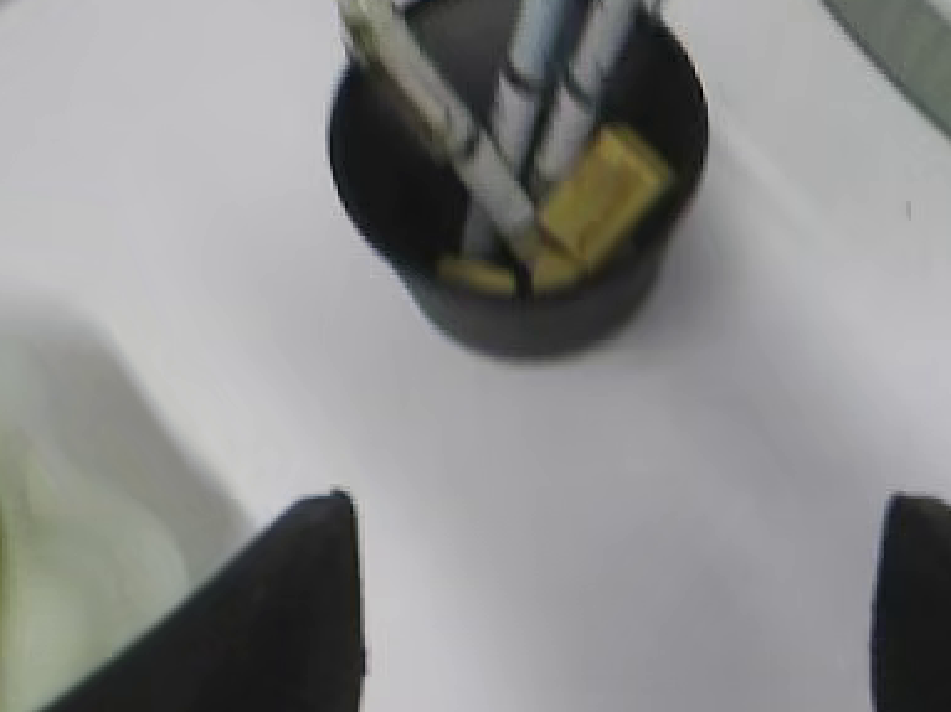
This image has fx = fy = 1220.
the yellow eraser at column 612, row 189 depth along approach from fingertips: 18.1 centimeters
